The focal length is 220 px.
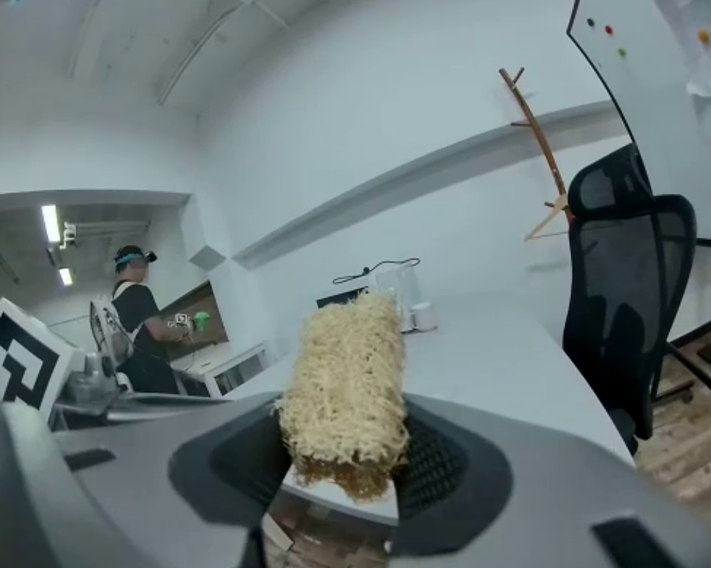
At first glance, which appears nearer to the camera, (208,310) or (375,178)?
(375,178)

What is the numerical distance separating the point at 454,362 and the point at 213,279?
198.9 centimetres

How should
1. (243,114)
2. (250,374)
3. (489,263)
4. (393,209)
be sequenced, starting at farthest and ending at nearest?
(250,374) → (243,114) → (393,209) → (489,263)

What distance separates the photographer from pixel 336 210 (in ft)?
4.457

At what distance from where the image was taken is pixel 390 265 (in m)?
0.993

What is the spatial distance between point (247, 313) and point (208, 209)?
945mm

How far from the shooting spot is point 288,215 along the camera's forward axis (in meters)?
1.351

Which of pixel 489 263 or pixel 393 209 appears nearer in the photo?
pixel 489 263

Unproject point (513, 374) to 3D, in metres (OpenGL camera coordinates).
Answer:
(0.312, -0.176, -0.371)

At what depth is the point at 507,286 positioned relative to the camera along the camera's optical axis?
102.9 cm

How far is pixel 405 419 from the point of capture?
0.281 feet

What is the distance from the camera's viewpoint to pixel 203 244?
4.984 feet

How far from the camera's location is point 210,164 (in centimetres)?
159.6

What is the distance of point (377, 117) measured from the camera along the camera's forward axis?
1012 mm

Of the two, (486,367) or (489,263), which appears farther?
(489,263)

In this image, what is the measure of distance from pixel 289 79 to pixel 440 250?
60.14 inches

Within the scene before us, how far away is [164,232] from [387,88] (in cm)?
306.8

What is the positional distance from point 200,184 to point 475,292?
2190mm

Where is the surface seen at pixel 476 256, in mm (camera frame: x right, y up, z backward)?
(626, 141, -1070)

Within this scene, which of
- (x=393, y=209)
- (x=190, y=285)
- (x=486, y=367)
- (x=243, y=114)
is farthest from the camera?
(x=190, y=285)

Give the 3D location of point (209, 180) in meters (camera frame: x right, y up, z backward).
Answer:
(-1.285, 0.933, -1.611)

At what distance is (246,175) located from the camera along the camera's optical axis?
57.16 inches

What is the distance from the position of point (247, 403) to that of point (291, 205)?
141.4cm
